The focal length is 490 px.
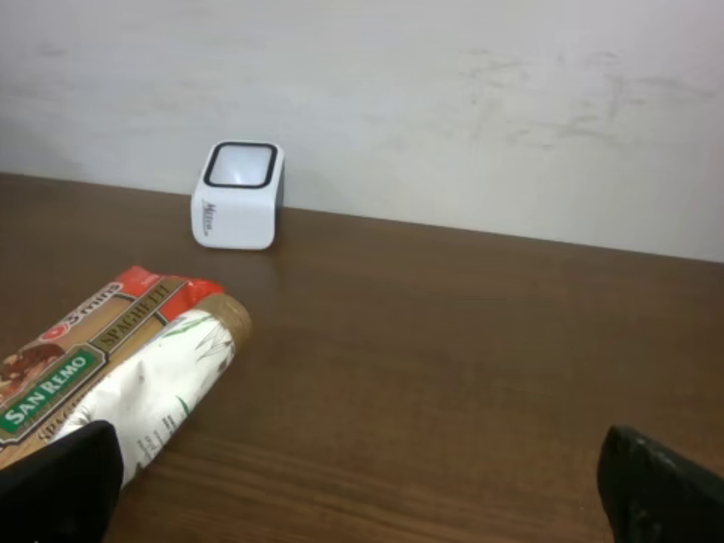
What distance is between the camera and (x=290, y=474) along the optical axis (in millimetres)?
290

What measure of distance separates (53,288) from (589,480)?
469 millimetres

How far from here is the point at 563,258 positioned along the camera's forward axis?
1.873 ft

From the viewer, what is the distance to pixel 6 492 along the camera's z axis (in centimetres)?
6.6

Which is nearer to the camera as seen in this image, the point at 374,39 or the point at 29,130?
the point at 374,39

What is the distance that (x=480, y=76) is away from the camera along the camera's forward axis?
0.541m

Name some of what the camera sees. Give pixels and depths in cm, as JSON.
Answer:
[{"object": "scanner", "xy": [239, 193], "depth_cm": 52.1}, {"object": "tube", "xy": [168, 379], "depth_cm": 30.0}]

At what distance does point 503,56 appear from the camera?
52.7 cm

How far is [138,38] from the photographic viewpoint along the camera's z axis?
591 mm

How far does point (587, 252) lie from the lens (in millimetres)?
587

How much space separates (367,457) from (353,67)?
1.428 feet

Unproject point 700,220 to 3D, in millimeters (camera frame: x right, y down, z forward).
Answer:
(394, -59, 568)

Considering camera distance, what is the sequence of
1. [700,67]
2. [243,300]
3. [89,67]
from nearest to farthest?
[243,300] < [700,67] < [89,67]

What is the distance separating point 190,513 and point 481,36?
512 mm

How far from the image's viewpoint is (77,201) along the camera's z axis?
64.0 cm

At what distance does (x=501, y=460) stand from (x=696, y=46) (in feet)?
1.517

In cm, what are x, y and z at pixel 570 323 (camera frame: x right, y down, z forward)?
(19.4, 4.8, 45.4)

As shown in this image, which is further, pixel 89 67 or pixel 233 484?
pixel 89 67
